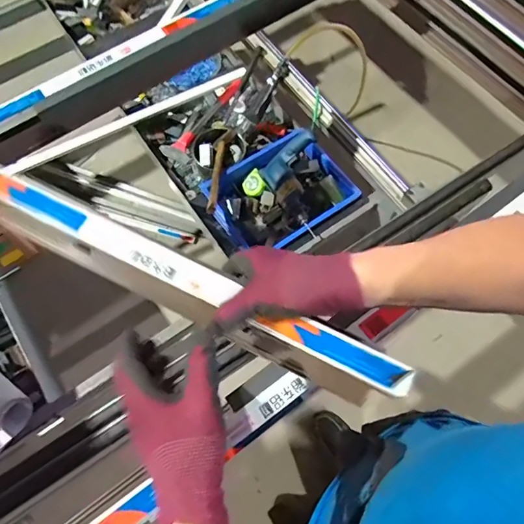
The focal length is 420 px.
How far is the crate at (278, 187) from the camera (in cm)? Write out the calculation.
Opposite edges: (231, 243), (332, 159)
True size ≈ 34.7 cm
Size in the image = sqrt((332 - 231)^2 + (243 - 159)^2) = 131 px
Distance from the camera = focal length * true size / size in the image = 420 * 34.7 / 131 = 111.3 cm
